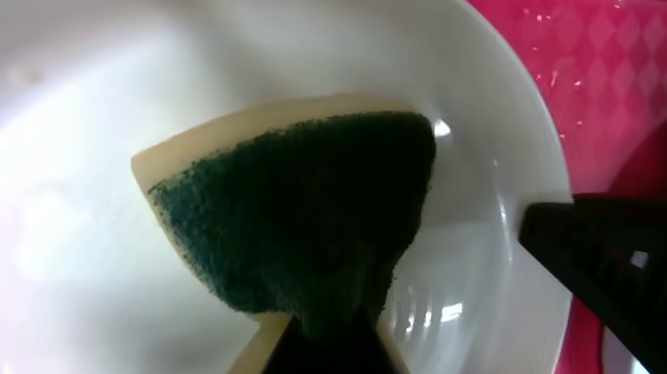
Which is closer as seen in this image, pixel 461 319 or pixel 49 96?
pixel 49 96

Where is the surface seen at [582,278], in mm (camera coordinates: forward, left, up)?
(121, -73, -27)

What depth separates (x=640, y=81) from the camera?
166 mm

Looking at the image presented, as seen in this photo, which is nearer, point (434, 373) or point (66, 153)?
point (66, 153)

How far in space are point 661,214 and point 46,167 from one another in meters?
0.14

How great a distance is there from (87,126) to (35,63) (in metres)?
0.01

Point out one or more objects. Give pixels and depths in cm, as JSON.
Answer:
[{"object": "sponge", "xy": [294, 209], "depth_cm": 7.7}, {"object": "white plate", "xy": [37, 209], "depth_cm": 8.4}]

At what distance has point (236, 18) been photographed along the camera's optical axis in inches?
3.51

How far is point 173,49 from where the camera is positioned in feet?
0.29

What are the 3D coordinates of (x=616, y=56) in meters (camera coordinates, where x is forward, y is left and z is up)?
(0.157, -0.107, 0.050)

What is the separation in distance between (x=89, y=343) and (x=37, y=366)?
0.01 metres

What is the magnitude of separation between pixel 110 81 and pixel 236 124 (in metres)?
0.03

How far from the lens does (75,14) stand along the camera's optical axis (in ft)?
0.24

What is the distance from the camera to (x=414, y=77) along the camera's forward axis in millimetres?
105

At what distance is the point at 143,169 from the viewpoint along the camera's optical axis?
3.53 inches

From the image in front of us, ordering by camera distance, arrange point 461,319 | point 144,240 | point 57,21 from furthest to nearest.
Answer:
point 461,319 → point 144,240 → point 57,21

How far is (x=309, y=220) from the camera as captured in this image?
0.08m

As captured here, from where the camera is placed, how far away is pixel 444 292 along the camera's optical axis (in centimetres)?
13.1
